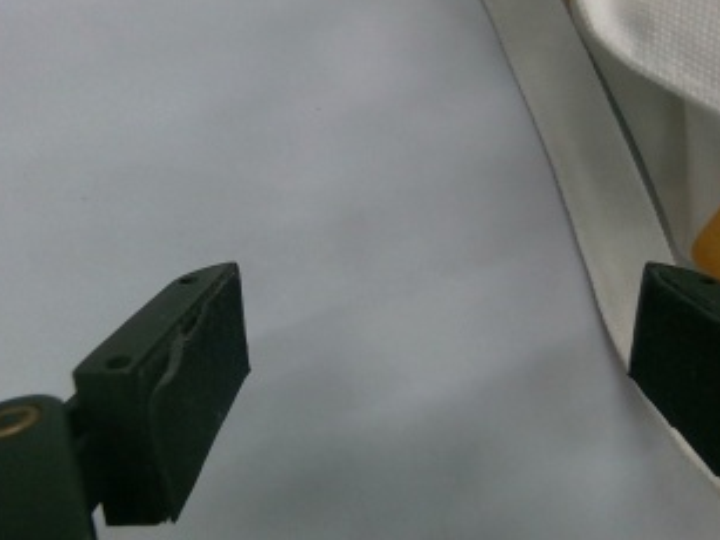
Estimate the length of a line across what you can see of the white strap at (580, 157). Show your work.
Actual size ≈ 2.4 cm
Edge pixels: (552, 168), (624, 141)
Size in the image = √((624 − 552)² + (168 − 141)²) = 77 px
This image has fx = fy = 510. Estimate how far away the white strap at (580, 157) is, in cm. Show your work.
Depth = focal length × actual size / size in the image = 510 × 2.4 / 77 = 15.9 cm
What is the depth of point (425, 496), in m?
0.140
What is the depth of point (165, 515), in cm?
7.0
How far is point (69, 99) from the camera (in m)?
0.148
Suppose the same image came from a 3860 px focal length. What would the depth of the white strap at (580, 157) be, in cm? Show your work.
Depth = focal length × actual size / size in the image = 3860 × 2.4 / 77 = 120.3 cm
